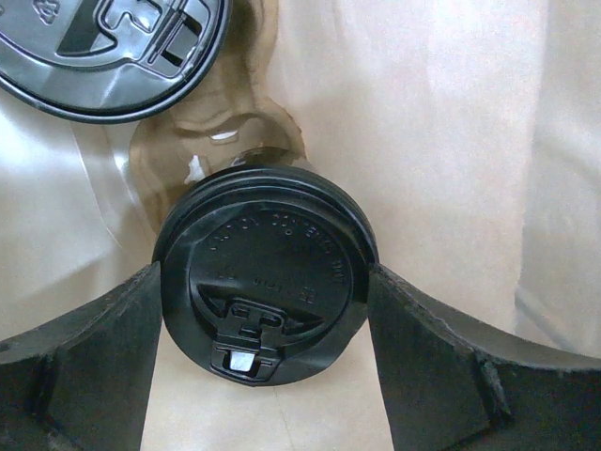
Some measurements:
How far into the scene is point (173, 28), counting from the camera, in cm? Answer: Roughly 14.1 cm
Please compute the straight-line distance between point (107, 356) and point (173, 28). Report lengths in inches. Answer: Roughly 4.4 in
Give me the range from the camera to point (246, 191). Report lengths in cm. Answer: Roughly 13.6 cm
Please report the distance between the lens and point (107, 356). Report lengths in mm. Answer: Roughly 90 mm
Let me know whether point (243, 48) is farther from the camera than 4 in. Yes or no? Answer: Yes
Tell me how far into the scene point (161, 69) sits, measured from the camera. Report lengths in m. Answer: Roughly 0.145 m
